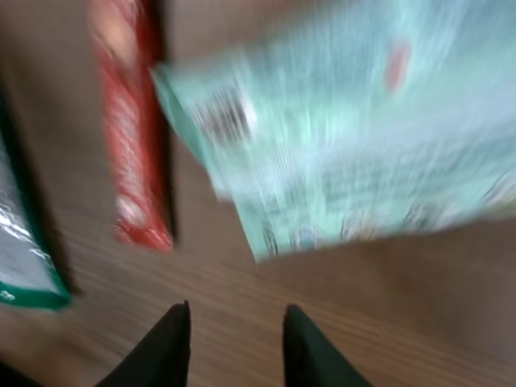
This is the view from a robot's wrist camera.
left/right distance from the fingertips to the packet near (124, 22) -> 45 mm left
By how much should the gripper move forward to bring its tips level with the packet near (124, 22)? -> 80 mm
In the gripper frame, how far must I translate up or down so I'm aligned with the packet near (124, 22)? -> 75 mm up
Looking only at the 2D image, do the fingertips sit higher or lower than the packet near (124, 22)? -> lower
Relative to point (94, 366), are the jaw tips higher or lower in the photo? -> higher
